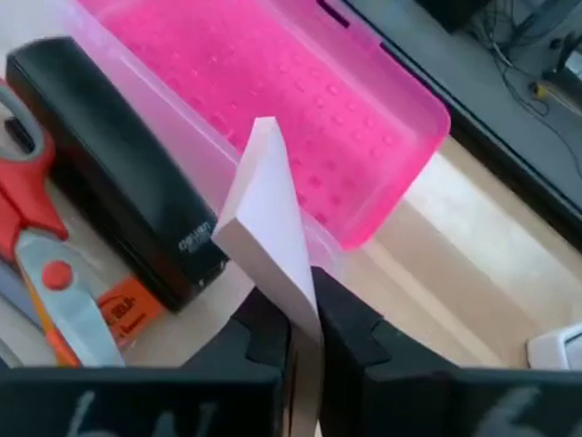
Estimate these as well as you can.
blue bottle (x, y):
not in the image
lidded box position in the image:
column 287, row 97
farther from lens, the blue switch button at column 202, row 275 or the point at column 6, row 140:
not in this picture
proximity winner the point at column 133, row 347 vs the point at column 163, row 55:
point at column 133, row 347
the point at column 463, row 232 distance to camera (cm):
30.4
